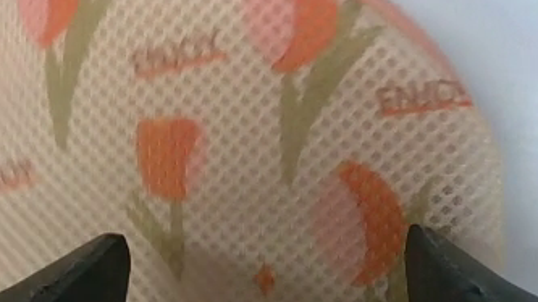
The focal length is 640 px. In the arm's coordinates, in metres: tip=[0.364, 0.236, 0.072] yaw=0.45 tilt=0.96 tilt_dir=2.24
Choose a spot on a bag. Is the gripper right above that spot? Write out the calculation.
Bag: at (222, 142)
Where the gripper would land: (275, 242)
Offset right in the image ≈ -0.012 m
Offset up in the image ≈ 0.025 m
Image right, in the arm's axes = (cos(yaw), sin(yaw)) = (cos(0.45), sin(0.45)) = (0.900, 0.435)
Image up, in the arm's axes = (-sin(yaw), cos(yaw)) = (-0.435, 0.900)
Move = offset right * image right + offset up * image up = -0.012 * (0.900, 0.435) + 0.025 * (-0.435, 0.900) = (-0.022, 0.017) m
Goal = tip + move = (0.364, 0.236) + (-0.022, 0.017) = (0.342, 0.253) m
Distance to move = sqrt((-0.022)^2 + 0.017^2) = 0.028 m
Lined up (within 0.02 m)? 0.028 >= 0.02, so no
